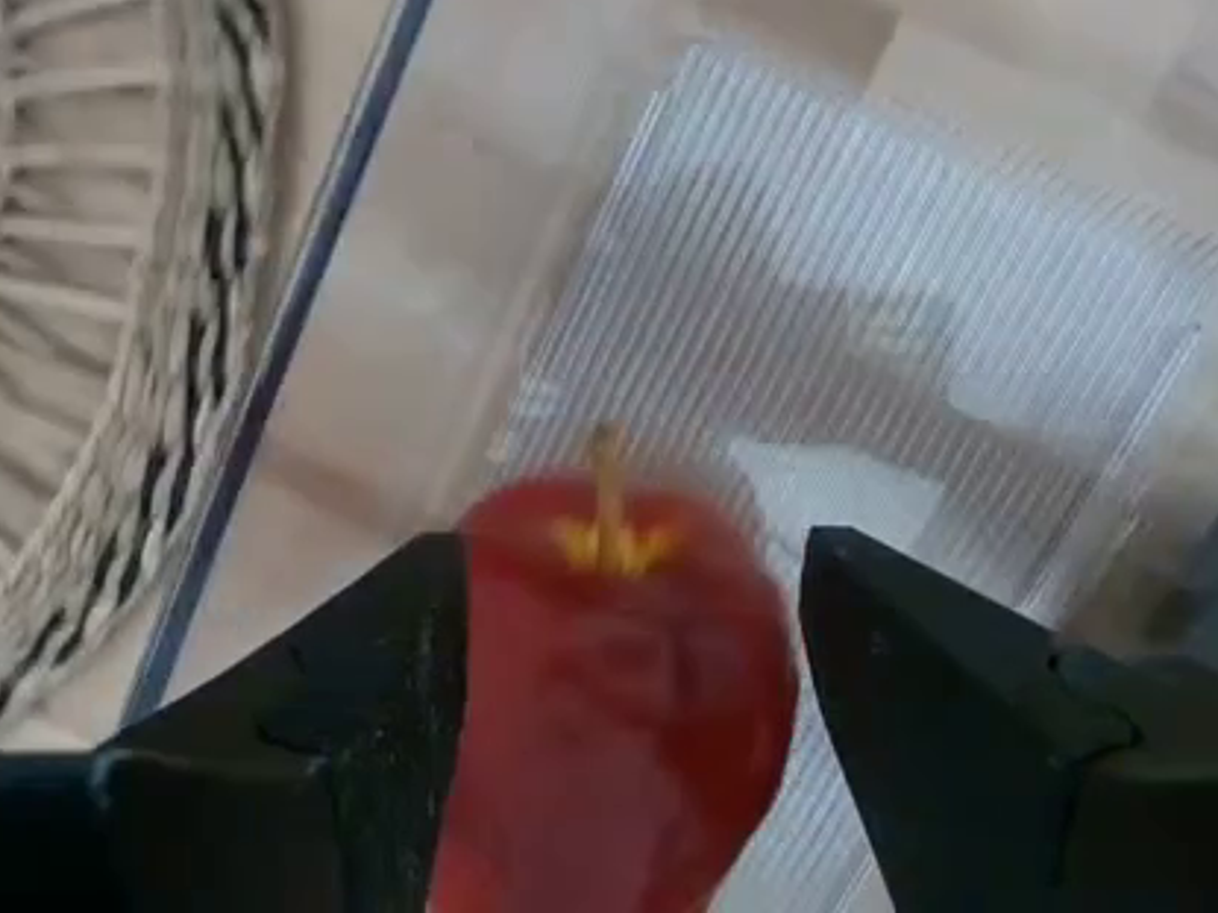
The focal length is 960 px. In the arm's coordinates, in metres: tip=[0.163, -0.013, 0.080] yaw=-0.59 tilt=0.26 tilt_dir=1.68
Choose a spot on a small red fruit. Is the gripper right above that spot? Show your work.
Small red fruit: pixel (611, 664)
Going straight down, the gripper lands at: (686, 411)
Error right in the picture: about -0.007 m
Error up in the picture: about -0.025 m
Picture right, in the arm's axes = (cos(yaw), sin(yaw)) = (cos(-0.59), sin(-0.59)) = (0.831, -0.556)
Picture up, in the arm's axes = (-sin(yaw), cos(yaw)) = (0.556, 0.831)
Move = error right * picture right + error up * picture up = -0.007 * (0.831, -0.556) + (-0.025) * (0.556, 0.831) = (-0.020, -0.017) m
New position = tip + move = (0.163, -0.013) + (-0.020, -0.017) = (0.143, -0.030) m
Distance to move = sqrt((-0.020)^2 + (-0.017)^2) = 0.026 m
Lined up (within 0.02 m)? 0.026 >= 0.02, so no
